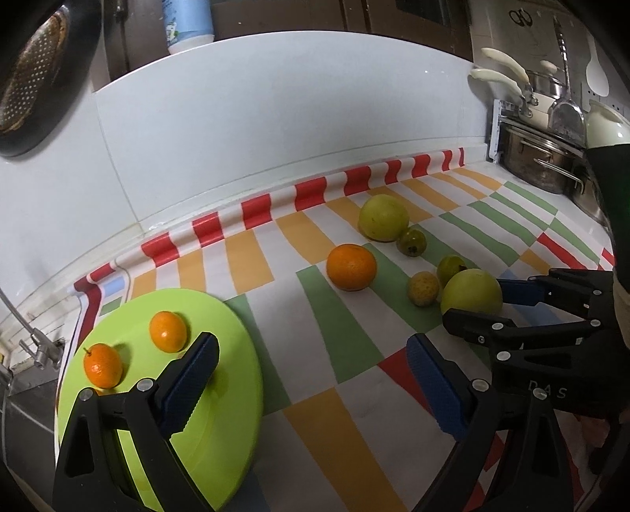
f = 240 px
### The green plate seen at (215,445) is the destination. Which way should the large yellow-green fruit seen at (384,217) be pushed: left or right?
left

### Given a maximum jaw aperture of 3 in, is the large yellow-green fruit seen at (384,217) narrow enough to be grasped between the jaws?
yes

### Does moving the green plate seen at (215,445) to where the large yellow-green fruit seen at (384,217) is mean moving it farther from the camera or closer to the camera?
farther

### In this photo, which way must the green plate seen at (215,445) travel vertically to reach the large yellow-green fruit seen at (384,217): up or down?
up

